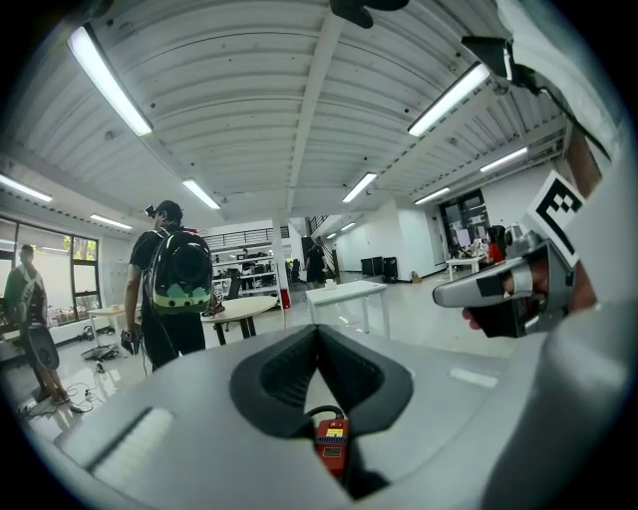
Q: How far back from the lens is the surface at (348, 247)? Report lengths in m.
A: 5.7 m
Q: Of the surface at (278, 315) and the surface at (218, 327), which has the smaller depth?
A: the surface at (218, 327)
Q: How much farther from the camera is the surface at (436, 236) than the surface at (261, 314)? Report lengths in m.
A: 1.2 m
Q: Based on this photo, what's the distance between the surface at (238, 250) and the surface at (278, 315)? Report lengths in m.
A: 2.0 m
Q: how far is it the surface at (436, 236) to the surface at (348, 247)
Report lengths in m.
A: 3.3 m
